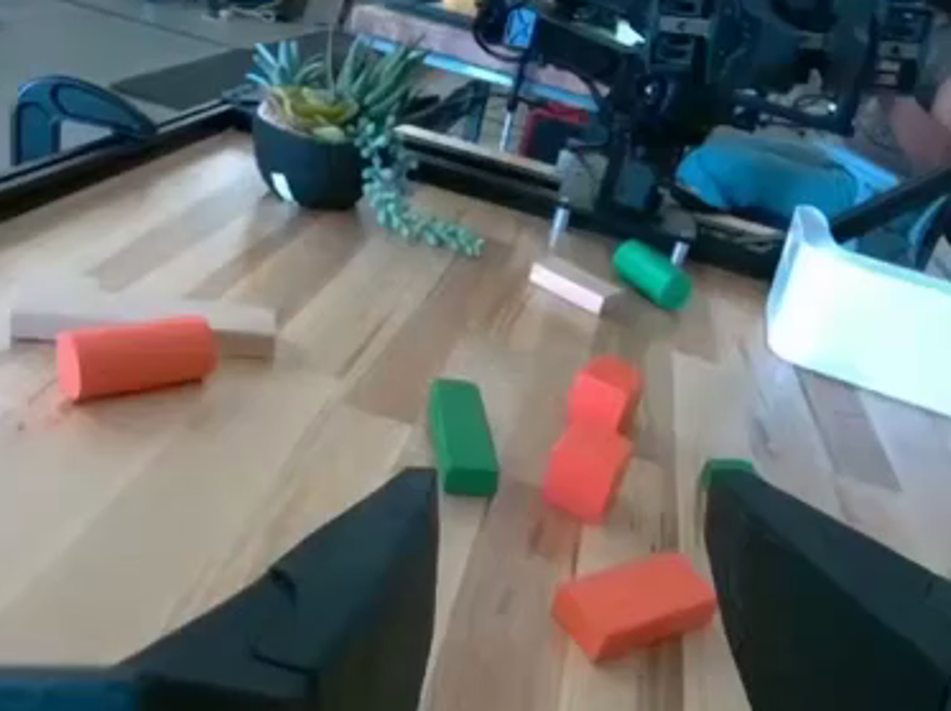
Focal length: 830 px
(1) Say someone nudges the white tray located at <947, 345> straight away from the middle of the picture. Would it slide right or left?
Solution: right
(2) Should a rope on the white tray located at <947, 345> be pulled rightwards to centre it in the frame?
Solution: no
